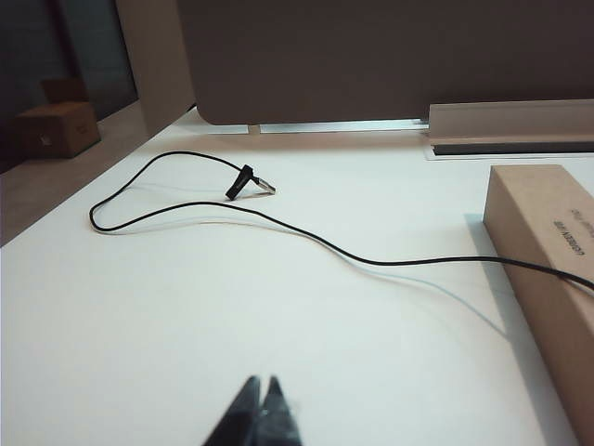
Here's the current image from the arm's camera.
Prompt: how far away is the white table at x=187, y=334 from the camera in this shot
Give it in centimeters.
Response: Its depth is about 34.0 cm.

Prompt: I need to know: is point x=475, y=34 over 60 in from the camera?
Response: No

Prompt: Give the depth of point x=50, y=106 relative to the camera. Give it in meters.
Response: Around 2.934 m.

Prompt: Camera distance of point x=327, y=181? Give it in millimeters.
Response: Roughly 592 mm.

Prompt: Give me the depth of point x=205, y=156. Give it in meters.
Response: Approximately 0.707 m.

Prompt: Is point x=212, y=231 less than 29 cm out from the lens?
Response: No

